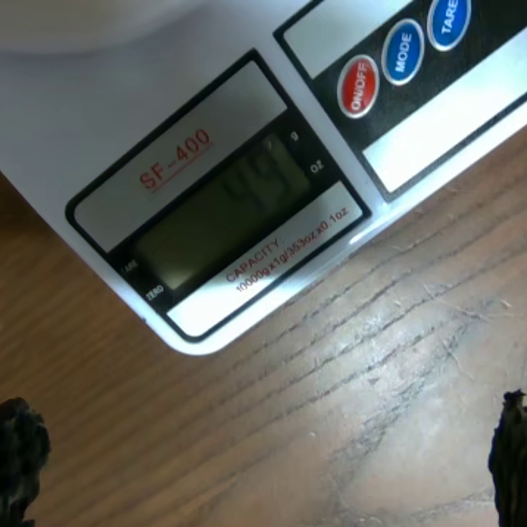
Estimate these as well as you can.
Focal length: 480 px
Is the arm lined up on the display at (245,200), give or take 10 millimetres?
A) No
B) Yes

A)

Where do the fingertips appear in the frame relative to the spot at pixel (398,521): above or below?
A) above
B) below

A)

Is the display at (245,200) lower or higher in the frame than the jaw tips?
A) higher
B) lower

A)

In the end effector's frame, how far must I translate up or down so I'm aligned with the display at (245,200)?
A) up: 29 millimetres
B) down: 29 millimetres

A)

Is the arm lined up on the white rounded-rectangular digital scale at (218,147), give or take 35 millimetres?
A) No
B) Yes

A)

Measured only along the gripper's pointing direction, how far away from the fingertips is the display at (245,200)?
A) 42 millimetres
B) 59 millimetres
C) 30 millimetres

B)

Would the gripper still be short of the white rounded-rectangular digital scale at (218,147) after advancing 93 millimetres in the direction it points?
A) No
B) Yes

A)

